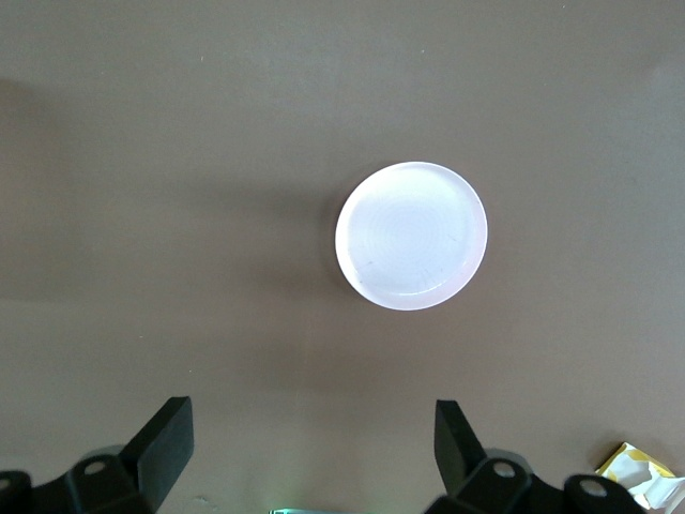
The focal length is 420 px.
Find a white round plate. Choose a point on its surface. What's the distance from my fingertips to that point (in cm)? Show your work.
Where the fingertips would meet: pixel (317, 409), depth ≈ 16.4 cm
White round plate: pixel (412, 224), depth ≈ 50.5 cm
Forward = object depth - fingertip depth = 50.5 - 16.4 = 34.1 cm
Right of the fingertips ≈ 9.3 cm
Down from the fingertips ≈ -10.2 cm
Distance = √(forward² + right² + down²) = √(34.1² + 9.3² + (-10.2)²) = 36.8 cm
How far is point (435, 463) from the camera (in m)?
0.625
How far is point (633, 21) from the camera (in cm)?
45.4
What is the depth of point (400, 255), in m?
0.518
